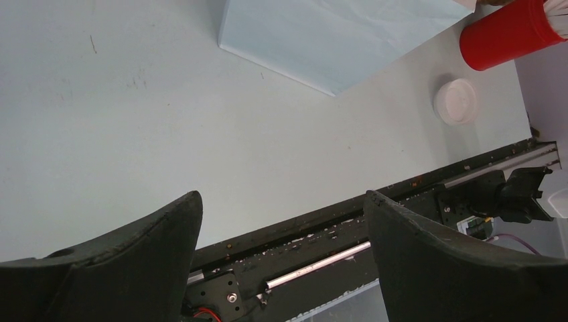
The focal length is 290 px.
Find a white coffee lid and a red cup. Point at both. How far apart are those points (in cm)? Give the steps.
White coffee lid: at (456, 106), depth ≈ 57.8 cm
Red cup: at (514, 33), depth ≈ 52.8 cm
Difference in the image plane ≈ 14.9 cm
Depth difference = 57.8 - 52.8 = 5.0 cm
Total distance = √(difference in the image plane² + depth difference²) = √(14.9² + 5.0²) = 15.7 cm
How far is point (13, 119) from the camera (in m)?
0.36
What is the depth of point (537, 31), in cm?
49.9
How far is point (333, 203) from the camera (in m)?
0.50
